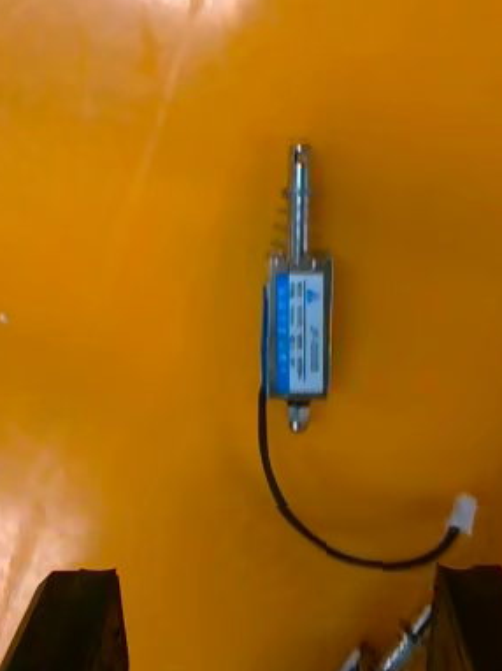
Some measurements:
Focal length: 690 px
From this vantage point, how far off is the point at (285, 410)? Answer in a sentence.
The z-distance from the camera to the point at (285, 410) is 16.6 cm.
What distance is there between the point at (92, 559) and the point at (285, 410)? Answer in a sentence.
The segment joining the point at (92, 559) and the point at (285, 410) has a length of 6.3 cm.
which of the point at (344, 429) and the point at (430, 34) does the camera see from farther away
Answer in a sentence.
Between the point at (344, 429) and the point at (430, 34), the one lying at greater depth is the point at (344, 429).
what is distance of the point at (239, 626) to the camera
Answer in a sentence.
The image puts the point at (239, 626) at a depth of 18.5 cm.
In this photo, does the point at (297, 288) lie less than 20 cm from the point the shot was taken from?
yep
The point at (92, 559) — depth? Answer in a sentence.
Seen from the camera, the point at (92, 559) lies at a depth of 18.0 cm.
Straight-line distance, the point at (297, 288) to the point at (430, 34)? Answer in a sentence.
The vector from the point at (297, 288) to the point at (430, 34) has a length of 6.2 cm.
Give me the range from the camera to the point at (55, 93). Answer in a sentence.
From the viewpoint of this photo, the point at (55, 93) is 14.6 cm away.
